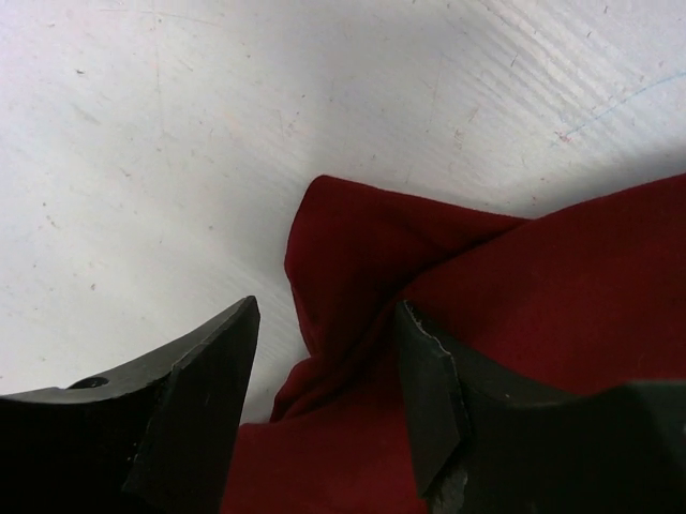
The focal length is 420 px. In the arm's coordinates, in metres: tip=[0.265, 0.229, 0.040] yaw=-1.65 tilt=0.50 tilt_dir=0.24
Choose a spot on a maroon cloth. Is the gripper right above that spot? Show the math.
Maroon cloth: pixel (481, 277)
Going straight down, the gripper lands at: (327, 304)
Error right in the picture ≈ 0.051 m
Error up in the picture ≈ 0.018 m
Picture right, in the arm's axes = (cos(yaw), sin(yaw)) = (cos(-1.65), sin(-1.65)) = (-0.079, -0.997)
Picture up, in the arm's axes = (-sin(yaw), cos(yaw)) = (0.997, -0.079)
Move = error right × picture right + error up × picture up = 0.051 × (-0.079, -0.997) + 0.018 × (0.997, -0.079) = (0.014, -0.052) m
Target = tip + move = (0.265, 0.229) + (0.014, -0.052) = (0.279, 0.177) m
Length of the move = √(0.014² + (-0.052)²) = 0.054 m
Lined up (within 0.02 m)? 0.054 ≥ 0.02, so no
